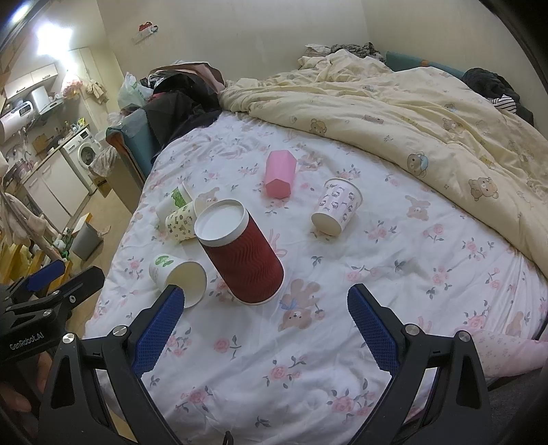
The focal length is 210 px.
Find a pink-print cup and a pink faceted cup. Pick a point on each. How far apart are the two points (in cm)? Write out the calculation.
Pink-print cup: at (337, 207), depth ≈ 29.7 cm
Pink faceted cup: at (280, 175), depth ≈ 39.5 cm
Difference across the image ≈ 10.5 cm
Depth difference = 39.5 − 29.7 = 9.8 cm
Total distance = √(difference across the image² + depth difference²) = √(10.5² + 9.8²) = 14.4 cm
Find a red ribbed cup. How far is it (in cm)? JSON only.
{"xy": [245, 253], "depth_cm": 22.0}
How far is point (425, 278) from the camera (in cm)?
22.4
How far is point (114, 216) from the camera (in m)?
1.49
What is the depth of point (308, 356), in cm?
20.3
